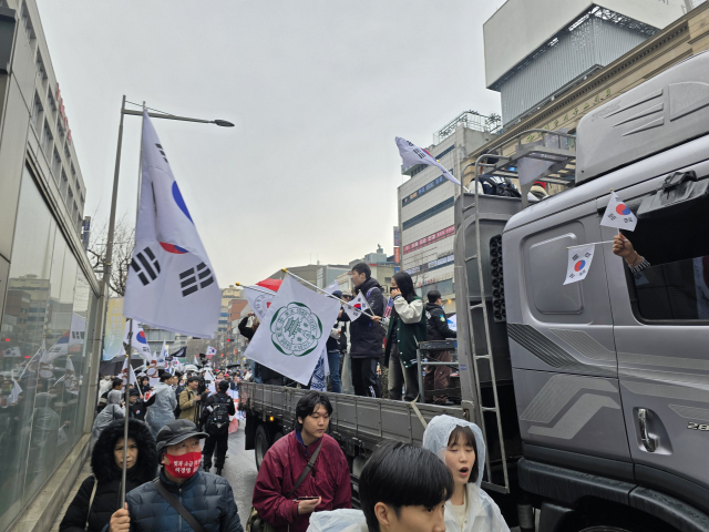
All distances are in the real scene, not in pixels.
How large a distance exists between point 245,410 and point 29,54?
732 cm

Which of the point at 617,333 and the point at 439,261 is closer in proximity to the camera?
the point at 617,333

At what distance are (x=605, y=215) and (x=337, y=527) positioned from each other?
6.66 ft

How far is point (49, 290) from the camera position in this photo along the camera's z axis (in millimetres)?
5734

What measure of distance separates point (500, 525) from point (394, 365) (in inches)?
133

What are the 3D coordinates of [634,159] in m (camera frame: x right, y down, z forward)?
(1.72, -0.66, 3.08)

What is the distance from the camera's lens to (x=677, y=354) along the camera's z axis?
2.45 metres

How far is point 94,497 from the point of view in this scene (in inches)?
128

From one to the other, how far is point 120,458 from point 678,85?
14.2 ft

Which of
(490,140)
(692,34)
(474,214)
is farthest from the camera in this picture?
(490,140)

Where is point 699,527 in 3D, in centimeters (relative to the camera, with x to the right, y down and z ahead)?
(156, 118, 227)

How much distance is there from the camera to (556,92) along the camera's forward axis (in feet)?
105

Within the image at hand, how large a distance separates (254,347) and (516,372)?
3429mm

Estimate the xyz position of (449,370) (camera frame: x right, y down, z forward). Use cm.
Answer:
(105, 116, 553)

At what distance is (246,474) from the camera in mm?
9164

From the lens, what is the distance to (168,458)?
2807 millimetres

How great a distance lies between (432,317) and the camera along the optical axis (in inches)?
253

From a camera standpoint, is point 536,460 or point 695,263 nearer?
point 695,263

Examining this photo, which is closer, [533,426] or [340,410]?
[533,426]

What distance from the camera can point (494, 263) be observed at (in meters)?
4.02

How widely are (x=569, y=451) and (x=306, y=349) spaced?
3573 mm

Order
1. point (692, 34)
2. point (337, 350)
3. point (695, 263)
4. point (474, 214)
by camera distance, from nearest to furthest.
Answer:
point (695, 263) → point (474, 214) → point (337, 350) → point (692, 34)

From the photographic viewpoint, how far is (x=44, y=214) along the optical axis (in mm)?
5242
